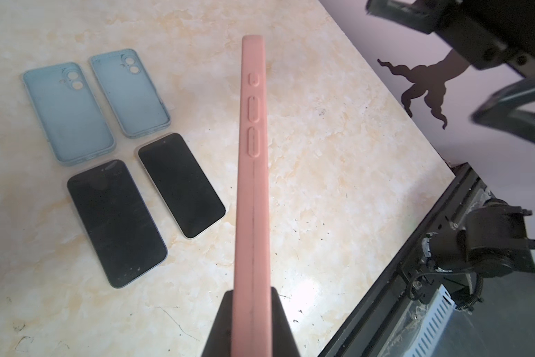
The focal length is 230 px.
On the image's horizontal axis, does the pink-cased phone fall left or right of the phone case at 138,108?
right
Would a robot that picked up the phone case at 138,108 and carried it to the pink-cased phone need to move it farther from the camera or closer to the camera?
closer
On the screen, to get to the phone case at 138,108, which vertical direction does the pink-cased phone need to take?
up
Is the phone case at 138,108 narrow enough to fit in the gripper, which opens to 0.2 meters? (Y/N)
Y.
